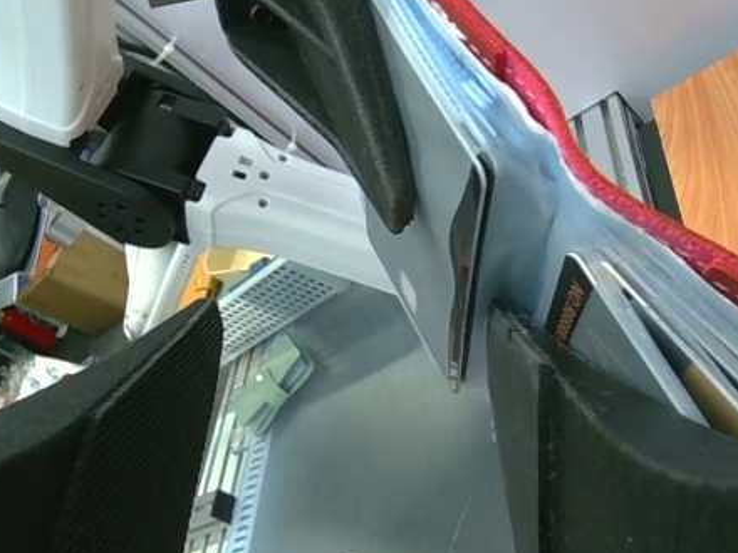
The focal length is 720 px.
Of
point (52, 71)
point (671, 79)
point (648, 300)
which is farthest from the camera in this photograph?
point (671, 79)

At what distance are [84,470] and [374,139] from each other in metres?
0.08

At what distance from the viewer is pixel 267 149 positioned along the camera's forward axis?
428mm

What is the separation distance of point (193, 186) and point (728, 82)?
456 millimetres

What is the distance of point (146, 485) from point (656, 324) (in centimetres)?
7.5

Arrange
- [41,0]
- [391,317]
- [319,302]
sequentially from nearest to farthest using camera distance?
[41,0], [391,317], [319,302]

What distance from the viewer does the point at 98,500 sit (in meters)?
0.09

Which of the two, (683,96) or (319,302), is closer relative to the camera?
(683,96)

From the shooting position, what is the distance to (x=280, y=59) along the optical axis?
17.3 centimetres

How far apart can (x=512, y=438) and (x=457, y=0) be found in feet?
0.24

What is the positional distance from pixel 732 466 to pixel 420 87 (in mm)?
78

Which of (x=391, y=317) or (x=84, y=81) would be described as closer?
(x=84, y=81)

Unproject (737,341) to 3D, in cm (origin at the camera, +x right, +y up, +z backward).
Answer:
(4.6, -0.8, -9.0)

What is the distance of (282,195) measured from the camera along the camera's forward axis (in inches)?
16.48

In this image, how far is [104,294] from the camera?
13.338ft

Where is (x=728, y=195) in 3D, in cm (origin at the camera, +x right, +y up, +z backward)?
(27.1, 6.1, -53.2)

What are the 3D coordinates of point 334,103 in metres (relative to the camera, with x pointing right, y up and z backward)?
(-0.007, 0.038, -0.154)

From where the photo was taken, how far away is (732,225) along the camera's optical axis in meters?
0.52

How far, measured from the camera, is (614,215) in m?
0.10

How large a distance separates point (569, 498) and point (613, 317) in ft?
0.09

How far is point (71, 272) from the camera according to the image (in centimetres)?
399.3

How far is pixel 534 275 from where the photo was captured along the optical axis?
12.6 centimetres

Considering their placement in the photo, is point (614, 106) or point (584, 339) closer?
point (584, 339)
